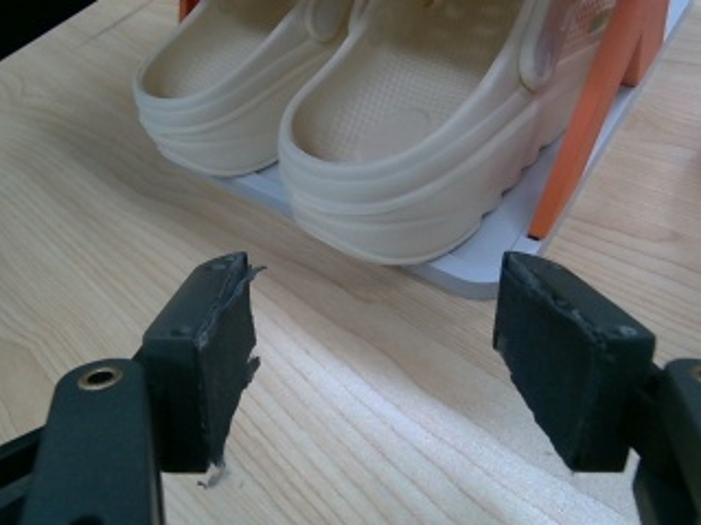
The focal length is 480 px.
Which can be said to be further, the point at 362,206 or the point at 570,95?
the point at 570,95

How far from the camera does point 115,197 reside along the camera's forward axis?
0.937 ft

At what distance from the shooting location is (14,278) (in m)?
0.262

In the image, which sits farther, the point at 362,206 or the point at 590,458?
the point at 362,206

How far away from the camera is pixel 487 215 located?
0.208 meters

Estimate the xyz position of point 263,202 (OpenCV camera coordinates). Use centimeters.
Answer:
(-4.6, -3.2, 25.2)

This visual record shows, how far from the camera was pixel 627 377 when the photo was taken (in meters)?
0.071

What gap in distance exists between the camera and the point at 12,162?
33.3cm

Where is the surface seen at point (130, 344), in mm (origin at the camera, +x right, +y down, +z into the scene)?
(-103, 38, 219)

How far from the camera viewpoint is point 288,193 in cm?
19.0

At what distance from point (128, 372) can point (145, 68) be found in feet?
0.736

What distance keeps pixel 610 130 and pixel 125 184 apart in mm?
269

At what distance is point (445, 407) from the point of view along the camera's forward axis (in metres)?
0.175

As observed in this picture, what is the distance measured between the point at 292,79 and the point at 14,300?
0.191 metres

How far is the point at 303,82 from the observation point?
244 mm

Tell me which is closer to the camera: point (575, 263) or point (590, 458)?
point (590, 458)

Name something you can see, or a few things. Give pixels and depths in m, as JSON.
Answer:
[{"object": "beige clogs", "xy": [366, 121], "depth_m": 0.212}]

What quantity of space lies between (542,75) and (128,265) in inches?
8.46
